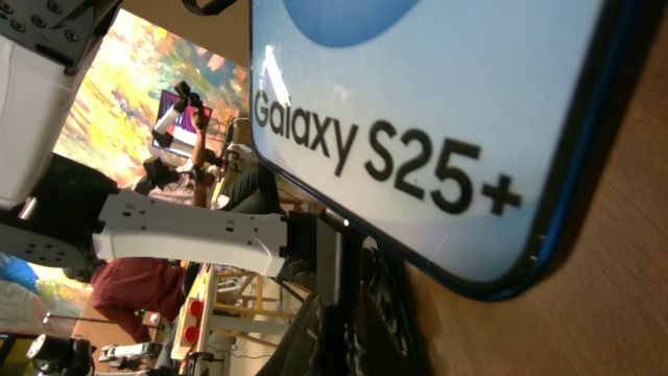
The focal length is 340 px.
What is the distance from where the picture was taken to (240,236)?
15.20 inches

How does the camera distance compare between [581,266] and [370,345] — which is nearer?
[370,345]

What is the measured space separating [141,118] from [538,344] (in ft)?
8.771

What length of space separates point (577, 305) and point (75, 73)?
1.318 ft

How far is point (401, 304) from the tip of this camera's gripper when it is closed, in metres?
0.366

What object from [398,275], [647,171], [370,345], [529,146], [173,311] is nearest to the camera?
[529,146]

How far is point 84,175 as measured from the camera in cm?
35.2

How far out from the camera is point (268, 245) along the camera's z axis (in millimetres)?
391

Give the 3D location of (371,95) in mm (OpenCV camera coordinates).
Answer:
(6, -13, 48)

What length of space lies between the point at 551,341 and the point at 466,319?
87 mm

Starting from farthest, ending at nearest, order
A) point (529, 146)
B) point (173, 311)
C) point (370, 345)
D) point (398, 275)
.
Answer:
point (173, 311)
point (398, 275)
point (370, 345)
point (529, 146)

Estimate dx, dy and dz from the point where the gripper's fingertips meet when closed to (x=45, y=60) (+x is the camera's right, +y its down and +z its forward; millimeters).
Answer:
(-169, -110, 103)

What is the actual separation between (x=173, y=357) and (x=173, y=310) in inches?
36.17

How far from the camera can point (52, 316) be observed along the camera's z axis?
3.483m

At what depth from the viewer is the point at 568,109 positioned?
0.097 ft

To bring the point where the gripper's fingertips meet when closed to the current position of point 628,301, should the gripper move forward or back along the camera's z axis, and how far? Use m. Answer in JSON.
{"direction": "forward", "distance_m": 0.147}

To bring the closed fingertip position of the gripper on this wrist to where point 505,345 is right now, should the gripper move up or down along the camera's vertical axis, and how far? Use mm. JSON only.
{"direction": "down", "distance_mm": 111}

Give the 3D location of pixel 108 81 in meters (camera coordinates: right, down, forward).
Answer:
(-1.473, -0.696, 2.217)

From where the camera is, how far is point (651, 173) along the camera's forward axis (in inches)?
9.92

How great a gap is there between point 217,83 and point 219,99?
0.121m

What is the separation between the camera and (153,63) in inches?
86.23

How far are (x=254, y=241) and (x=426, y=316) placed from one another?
22.2 centimetres

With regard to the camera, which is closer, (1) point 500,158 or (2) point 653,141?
(1) point 500,158

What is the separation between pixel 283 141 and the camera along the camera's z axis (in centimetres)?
7.2

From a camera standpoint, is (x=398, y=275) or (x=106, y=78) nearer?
(x=398, y=275)

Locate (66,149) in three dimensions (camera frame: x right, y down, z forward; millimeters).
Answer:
(-1923, -272, 2435)

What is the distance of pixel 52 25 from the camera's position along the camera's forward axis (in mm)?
182
